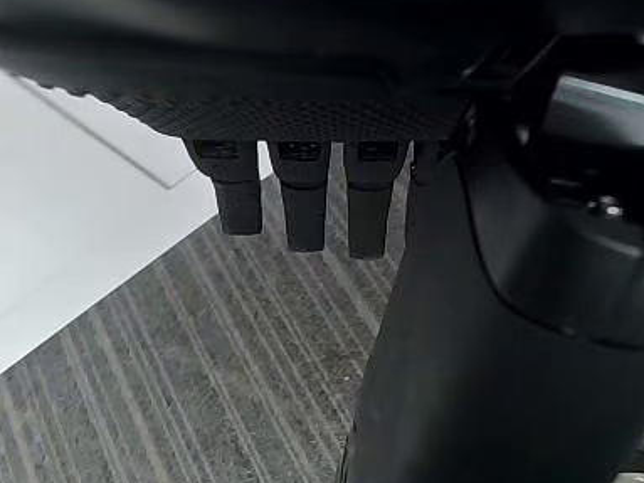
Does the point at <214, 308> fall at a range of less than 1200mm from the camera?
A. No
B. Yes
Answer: B. Yes
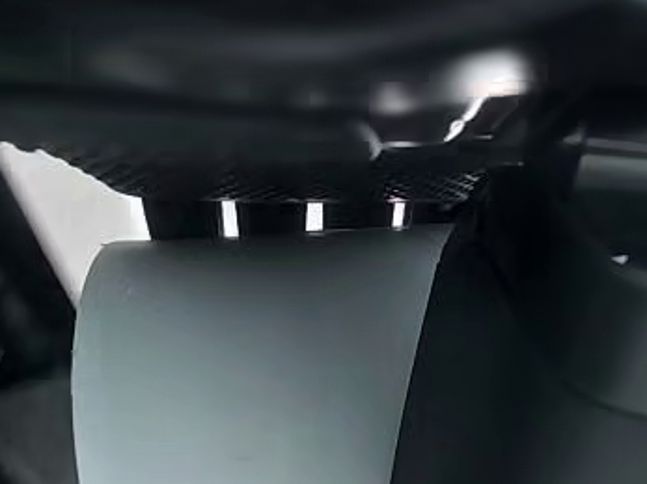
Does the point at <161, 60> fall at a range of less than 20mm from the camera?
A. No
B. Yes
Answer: A. No
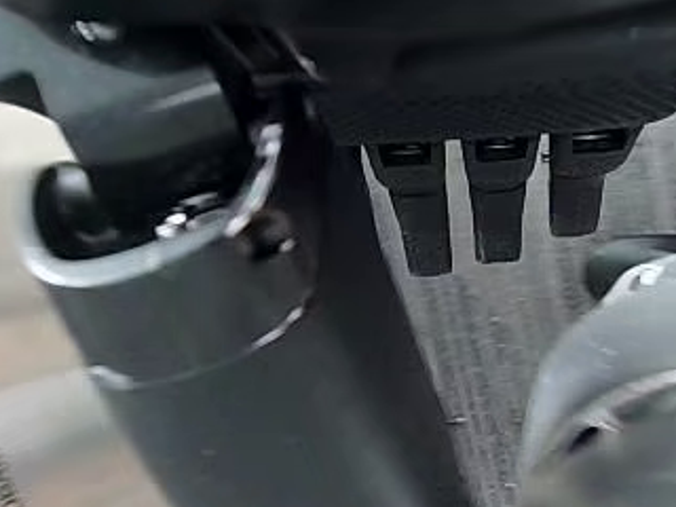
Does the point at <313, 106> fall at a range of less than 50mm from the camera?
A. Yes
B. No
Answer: B. No
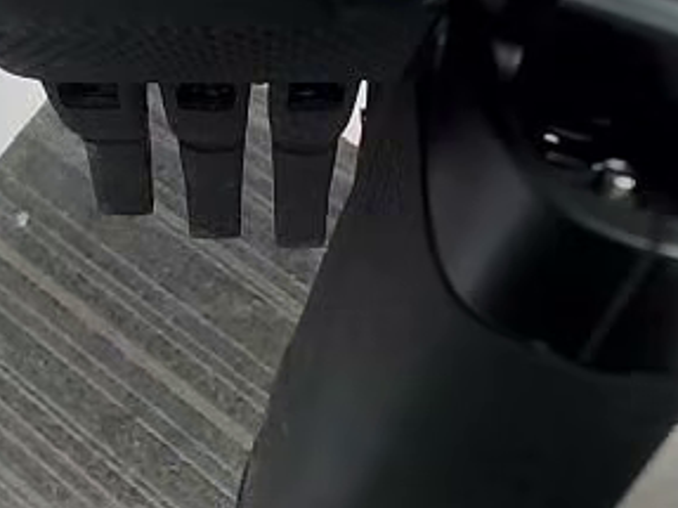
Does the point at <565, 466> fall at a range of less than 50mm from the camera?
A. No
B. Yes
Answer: A. No
